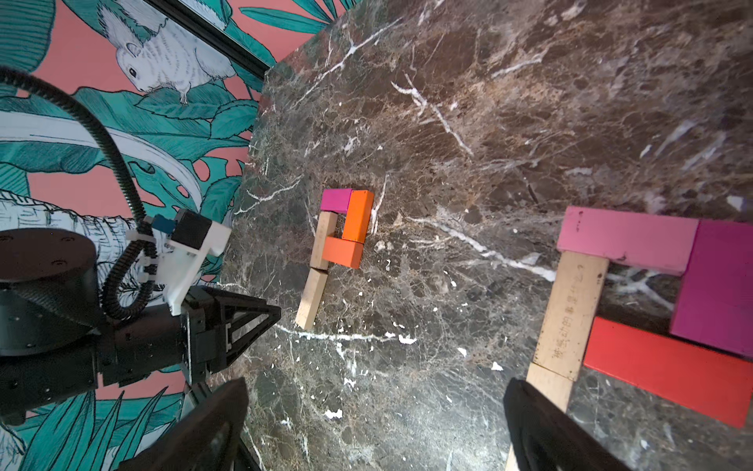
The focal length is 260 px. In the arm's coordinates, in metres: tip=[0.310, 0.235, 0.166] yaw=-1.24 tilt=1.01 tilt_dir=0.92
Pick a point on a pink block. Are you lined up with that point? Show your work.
Pink block: pixel (644, 241)
Spot straight below the gripper: (505, 363)
Offset right in the picture ~ 0.091 m
Offset up in the picture ~ 0.069 m
Picture right, in the arm's axes = (cos(yaw), sin(yaw)) = (cos(-1.24), sin(-1.24)) = (0.325, -0.946)
Picture up, in the arm's axes = (-sin(yaw), cos(yaw)) = (0.946, 0.325)
Move = offset right * picture right + offset up * picture up = 0.091 * (0.325, -0.946) + 0.069 * (0.946, 0.325) = (0.095, -0.064) m
New position = tip + move = (0.310, 0.235) + (0.095, -0.064) = (0.405, 0.171) m
Distance to move = sqrt(0.095**2 + (-0.064)**2) = 0.115 m
Lined up (within 0.02 m)? 0.115 >= 0.02, so no
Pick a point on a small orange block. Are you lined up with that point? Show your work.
Small orange block: pixel (343, 252)
Spot straight below the gripper: (505, 363)
Offset right in the picture ~ -0.168 m
Offset up in the picture ~ 0.111 m
Picture right, in the arm's axes = (cos(yaw), sin(yaw)) = (cos(-1.24), sin(-1.24)) = (0.325, -0.946)
Picture up, in the arm's axes = (-sin(yaw), cos(yaw)) = (0.946, 0.325)
Move = offset right * picture right + offset up * picture up = -0.168 * (0.325, -0.946) + 0.111 * (0.946, 0.325) = (0.050, 0.195) m
New position = tip + move = (0.310, 0.235) + (0.050, 0.195) = (0.360, 0.430) m
Distance to move = sqrt(0.050**2 + 0.195**2) = 0.201 m
Lined up (within 0.02 m)? 0.201 >= 0.02, so no
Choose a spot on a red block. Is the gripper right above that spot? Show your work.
Red block: pixel (615, 357)
Spot straight below the gripper: (505, 363)
Offset right in the picture ~ 0.066 m
Offset up in the picture ~ 0.009 m
Picture right, in the arm's axes = (cos(yaw), sin(yaw)) = (cos(-1.24), sin(-1.24)) = (0.325, -0.946)
Picture up, in the arm's axes = (-sin(yaw), cos(yaw)) = (0.946, 0.325)
Move = offset right * picture right + offset up * picture up = 0.066 * (0.325, -0.946) + 0.009 * (0.946, 0.325) = (0.030, -0.060) m
New position = tip + move = (0.310, 0.235) + (0.030, -0.060) = (0.340, 0.175) m
Distance to move = sqrt(0.030**2 + (-0.060)**2) = 0.067 m
Lined up (within 0.02 m)? 0.067 >= 0.02, so no
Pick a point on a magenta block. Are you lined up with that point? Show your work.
Magenta block: pixel (335, 198)
Spot straight below the gripper: (505, 363)
Offset right in the picture ~ -0.185 m
Offset up in the picture ~ 0.184 m
Picture right, in the arm's axes = (cos(yaw), sin(yaw)) = (cos(-1.24), sin(-1.24)) = (0.325, -0.946)
Picture up, in the arm's axes = (-sin(yaw), cos(yaw)) = (0.946, 0.325)
Move = offset right * picture right + offset up * picture up = -0.185 * (0.325, -0.946) + 0.184 * (0.946, 0.325) = (0.114, 0.235) m
New position = tip + move = (0.310, 0.235) + (0.114, 0.235) = (0.424, 0.470) m
Distance to move = sqrt(0.114**2 + 0.235**2) = 0.261 m
Lined up (within 0.02 m)? 0.261 >= 0.02, so no
